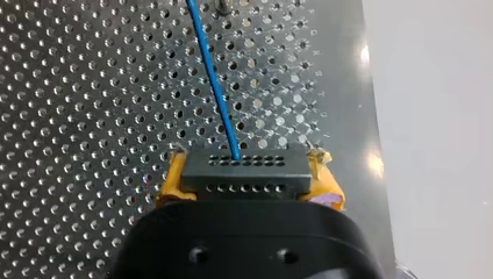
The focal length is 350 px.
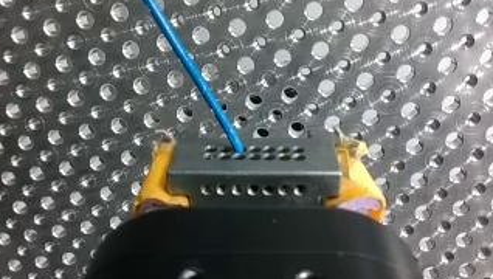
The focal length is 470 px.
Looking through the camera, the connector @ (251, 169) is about 0.113m away.
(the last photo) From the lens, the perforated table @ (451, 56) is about 0.232m away.
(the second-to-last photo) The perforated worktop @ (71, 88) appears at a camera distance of 0.370m.
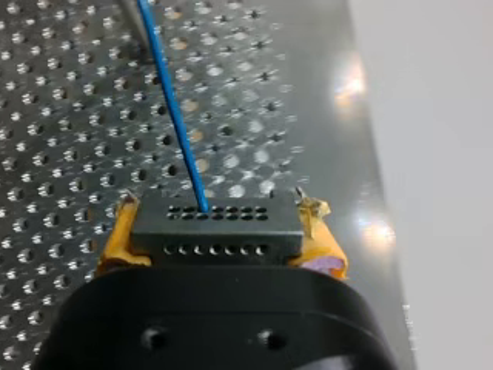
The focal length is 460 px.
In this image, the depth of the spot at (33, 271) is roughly 0.294m.
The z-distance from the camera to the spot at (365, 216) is 0.313m.
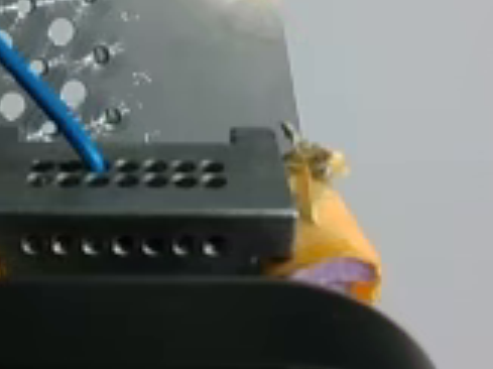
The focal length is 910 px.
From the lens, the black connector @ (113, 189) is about 0.116m away.
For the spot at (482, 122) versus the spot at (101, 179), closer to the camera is the spot at (101, 179).
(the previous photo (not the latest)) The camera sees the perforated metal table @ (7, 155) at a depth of 0.299m.
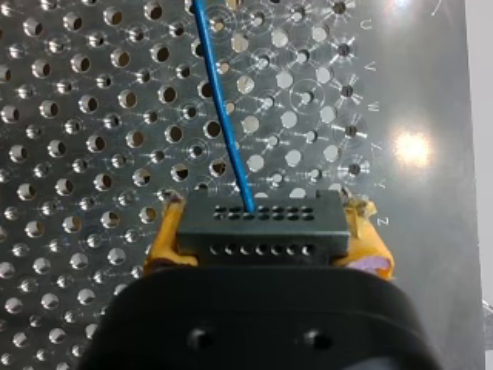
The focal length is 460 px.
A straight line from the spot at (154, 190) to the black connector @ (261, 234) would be 0.158m long.
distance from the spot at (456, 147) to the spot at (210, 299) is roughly 0.213m
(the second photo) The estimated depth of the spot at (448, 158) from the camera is 0.250m.
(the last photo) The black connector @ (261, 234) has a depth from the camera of 0.112m.
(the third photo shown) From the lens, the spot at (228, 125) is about 0.309m away.
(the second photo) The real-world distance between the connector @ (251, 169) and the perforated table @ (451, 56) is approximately 0.163m.
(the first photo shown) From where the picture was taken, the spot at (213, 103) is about 0.359m away.
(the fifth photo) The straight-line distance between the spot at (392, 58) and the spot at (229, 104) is 0.090m.
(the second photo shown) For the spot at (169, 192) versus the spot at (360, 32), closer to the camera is the spot at (169, 192).
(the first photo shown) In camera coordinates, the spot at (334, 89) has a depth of 0.355m.
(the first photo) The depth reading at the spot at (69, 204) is 0.365m.
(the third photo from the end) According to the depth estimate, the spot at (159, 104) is 0.304m from the camera.
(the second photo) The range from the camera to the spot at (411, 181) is 0.257m.
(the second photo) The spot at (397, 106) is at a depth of 0.244m.
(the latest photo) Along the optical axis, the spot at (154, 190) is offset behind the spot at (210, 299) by 0.180m.
